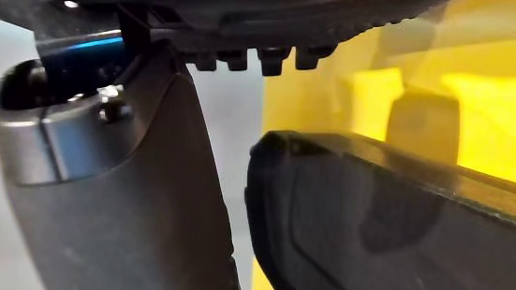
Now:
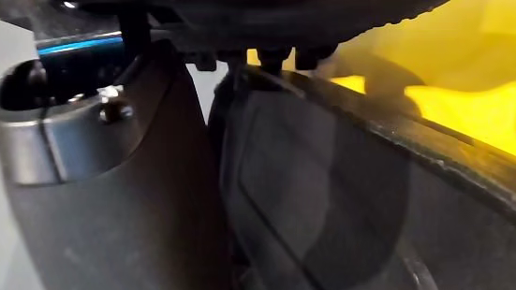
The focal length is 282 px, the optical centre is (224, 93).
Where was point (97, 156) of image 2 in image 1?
on the gripper
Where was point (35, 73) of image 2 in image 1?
on the gripper
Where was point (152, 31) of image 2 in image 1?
on the gripper
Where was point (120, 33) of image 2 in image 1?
on the gripper
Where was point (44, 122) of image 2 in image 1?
on the gripper
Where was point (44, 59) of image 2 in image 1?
on the gripper
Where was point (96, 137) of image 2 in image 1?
on the gripper
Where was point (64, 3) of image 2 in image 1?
on the gripper
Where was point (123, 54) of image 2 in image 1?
on the gripper
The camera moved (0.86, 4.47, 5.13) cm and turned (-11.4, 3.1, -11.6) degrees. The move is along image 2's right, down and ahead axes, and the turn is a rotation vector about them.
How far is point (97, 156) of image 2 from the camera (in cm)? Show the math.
Match in image 1: it moves with the camera, so can't triangulate
Estimated depth ≈ 4.8 cm
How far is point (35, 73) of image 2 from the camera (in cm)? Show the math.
Match in image 1: it moves with the camera, so can't triangulate
Estimated depth ≈ 6.5 cm
